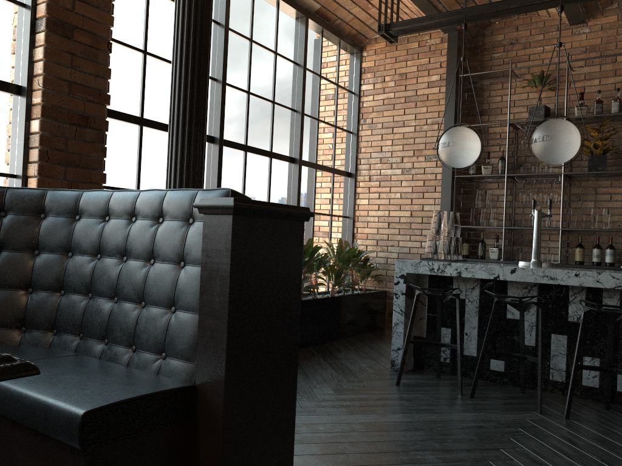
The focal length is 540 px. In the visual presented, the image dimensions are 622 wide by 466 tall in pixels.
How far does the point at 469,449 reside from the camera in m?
2.72

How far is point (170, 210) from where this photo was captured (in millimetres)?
2382

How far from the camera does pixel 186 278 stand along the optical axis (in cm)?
203

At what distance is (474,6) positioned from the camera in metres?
4.34

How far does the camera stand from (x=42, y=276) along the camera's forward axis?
2.43 m

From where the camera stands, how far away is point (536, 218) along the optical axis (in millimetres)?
4088

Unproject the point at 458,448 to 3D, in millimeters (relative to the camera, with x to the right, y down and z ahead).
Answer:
(748, 1094, 2737)

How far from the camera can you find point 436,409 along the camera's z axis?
3361 mm

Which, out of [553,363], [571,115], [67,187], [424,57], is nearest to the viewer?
[67,187]

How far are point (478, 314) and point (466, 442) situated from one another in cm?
150

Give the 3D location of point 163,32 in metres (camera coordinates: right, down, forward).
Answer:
(-1.18, -1.60, 4.29)

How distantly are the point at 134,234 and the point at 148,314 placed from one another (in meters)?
0.37

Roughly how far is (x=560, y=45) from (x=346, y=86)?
305 cm

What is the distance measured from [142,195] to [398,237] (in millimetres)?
4517

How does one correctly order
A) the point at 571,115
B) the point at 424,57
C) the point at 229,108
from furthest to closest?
the point at 424,57
the point at 571,115
the point at 229,108

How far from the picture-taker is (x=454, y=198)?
6122mm

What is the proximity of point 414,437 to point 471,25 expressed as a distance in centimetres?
499

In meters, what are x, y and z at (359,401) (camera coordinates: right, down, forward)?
(0.31, 1.08, 3.45)

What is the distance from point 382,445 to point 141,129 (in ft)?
9.44

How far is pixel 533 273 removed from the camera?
3763mm

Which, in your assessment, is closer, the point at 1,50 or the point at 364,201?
the point at 1,50

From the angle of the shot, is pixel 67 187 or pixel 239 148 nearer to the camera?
pixel 67 187
